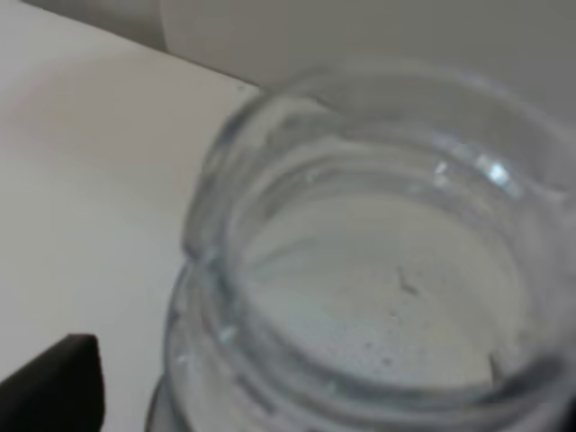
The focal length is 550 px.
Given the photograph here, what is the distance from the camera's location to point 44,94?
0.329 metres

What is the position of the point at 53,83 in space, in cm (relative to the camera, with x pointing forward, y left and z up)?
(33.5, 14.3, 8.1)

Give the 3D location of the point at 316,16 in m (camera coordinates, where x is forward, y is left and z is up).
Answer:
(0.313, -0.015, 0.114)

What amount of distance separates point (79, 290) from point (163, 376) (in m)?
0.059

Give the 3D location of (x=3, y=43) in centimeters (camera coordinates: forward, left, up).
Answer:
(35.4, 18.4, 11.1)

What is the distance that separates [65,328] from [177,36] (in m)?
0.205

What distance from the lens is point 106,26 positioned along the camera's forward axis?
38.0cm

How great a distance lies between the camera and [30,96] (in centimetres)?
32.7

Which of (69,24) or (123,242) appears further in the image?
(69,24)

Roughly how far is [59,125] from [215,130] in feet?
0.287

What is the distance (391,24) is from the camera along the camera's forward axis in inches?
11.76

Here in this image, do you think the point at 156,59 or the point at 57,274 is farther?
the point at 156,59

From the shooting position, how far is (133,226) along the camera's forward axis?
0.277 meters

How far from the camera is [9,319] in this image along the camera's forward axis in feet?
0.793

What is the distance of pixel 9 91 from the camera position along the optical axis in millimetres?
328

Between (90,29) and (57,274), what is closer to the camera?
(57,274)

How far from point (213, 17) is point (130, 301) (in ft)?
0.606

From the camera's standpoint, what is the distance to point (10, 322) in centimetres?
24.1

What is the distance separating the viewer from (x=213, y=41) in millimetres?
351

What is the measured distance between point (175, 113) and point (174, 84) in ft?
0.087

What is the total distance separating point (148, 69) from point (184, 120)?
52 millimetres
